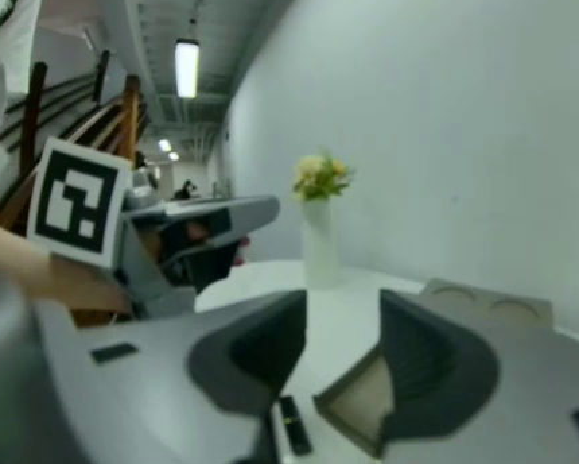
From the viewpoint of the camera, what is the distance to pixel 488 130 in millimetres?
226

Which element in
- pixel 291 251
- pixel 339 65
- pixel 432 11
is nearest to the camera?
pixel 432 11

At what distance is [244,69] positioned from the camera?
1.785 metres

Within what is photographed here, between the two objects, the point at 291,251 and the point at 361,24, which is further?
the point at 291,251

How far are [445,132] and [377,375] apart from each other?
468mm

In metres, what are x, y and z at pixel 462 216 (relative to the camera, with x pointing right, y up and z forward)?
(0.354, 0.018, 0.323)

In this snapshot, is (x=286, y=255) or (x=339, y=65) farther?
(x=286, y=255)

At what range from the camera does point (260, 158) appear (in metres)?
1.499

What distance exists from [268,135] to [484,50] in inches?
50.08

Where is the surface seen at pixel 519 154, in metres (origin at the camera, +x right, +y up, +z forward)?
(0.388, 0.115, 0.188)

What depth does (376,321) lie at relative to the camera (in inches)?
14.37

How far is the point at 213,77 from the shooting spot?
2368 millimetres

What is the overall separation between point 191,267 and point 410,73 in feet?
1.891

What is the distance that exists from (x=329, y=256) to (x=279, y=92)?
41.66 inches

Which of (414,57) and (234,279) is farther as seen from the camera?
(234,279)

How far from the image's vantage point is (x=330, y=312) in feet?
1.404

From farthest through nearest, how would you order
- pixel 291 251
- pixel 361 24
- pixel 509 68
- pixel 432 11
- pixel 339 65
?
pixel 291 251
pixel 339 65
pixel 361 24
pixel 432 11
pixel 509 68

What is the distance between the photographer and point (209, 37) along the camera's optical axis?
1.514 metres

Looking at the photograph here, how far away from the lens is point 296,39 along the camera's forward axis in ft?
2.556

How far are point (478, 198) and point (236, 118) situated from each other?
2.578 metres

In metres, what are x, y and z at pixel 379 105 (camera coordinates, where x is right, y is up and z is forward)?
(0.241, 0.350, 0.453)

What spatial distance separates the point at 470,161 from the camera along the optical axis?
27.7 cm

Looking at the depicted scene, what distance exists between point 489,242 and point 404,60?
1.584ft
